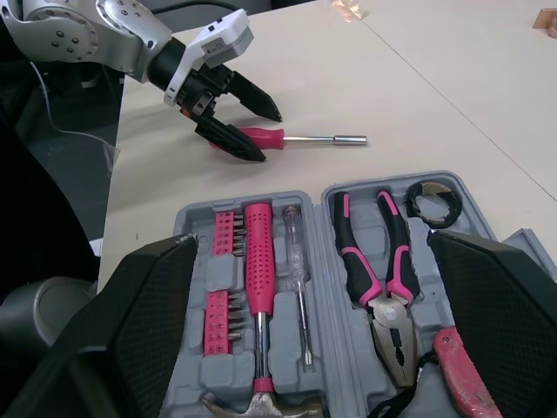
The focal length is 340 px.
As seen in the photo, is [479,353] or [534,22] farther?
[534,22]

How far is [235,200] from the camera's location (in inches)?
11.64

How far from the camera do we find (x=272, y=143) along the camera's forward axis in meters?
0.363

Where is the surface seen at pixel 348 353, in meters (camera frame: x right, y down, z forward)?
(0.043, 0.089, 0.209)

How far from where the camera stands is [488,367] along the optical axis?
7.4 centimetres

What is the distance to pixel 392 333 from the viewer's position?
8.24 inches

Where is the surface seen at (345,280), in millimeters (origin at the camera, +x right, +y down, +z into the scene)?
(47, 50, 239)

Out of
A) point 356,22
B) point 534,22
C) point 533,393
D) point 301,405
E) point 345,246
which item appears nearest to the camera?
point 533,393

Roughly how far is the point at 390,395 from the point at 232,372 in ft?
0.309

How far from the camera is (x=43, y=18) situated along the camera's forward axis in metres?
0.270

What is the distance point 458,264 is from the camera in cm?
8.6

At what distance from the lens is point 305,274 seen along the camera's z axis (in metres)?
0.250

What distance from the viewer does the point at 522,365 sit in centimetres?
6.3

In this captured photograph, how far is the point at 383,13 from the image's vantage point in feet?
1.923

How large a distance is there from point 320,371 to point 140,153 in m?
0.320

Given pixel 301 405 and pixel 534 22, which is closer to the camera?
pixel 301 405

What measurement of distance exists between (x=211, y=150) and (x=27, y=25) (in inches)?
7.48

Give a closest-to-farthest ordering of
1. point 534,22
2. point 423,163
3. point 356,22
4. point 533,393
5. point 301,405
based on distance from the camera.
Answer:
point 533,393 < point 301,405 < point 423,163 < point 534,22 < point 356,22

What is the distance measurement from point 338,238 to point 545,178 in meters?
0.214

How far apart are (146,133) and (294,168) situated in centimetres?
20.5

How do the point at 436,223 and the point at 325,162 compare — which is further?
the point at 325,162

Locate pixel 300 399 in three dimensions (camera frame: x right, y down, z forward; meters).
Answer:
(0.013, 0.113, 0.202)

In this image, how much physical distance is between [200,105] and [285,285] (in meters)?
0.186
